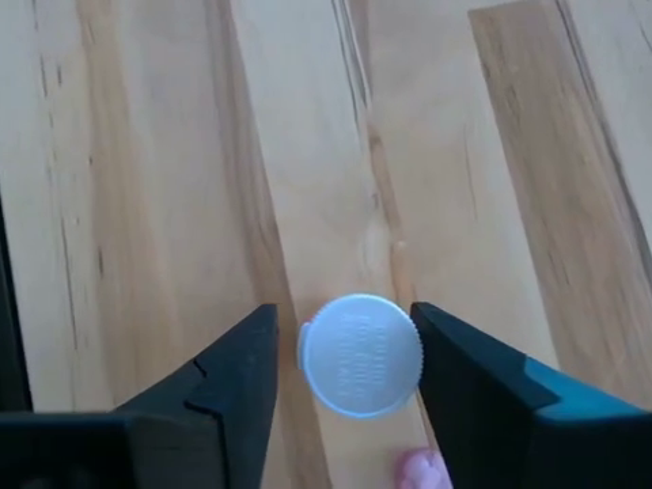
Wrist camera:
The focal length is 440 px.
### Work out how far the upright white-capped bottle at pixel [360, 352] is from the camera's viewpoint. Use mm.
Close to 92 millimeters.

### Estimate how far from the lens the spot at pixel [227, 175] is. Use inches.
That's 6 inches.

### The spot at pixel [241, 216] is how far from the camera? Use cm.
About 16 centimeters from the camera.

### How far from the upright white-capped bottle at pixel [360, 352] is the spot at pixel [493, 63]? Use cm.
About 13 centimeters, straight-line.

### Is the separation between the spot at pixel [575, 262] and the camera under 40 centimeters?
Yep

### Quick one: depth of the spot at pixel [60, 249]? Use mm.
154 millimeters, roughly.

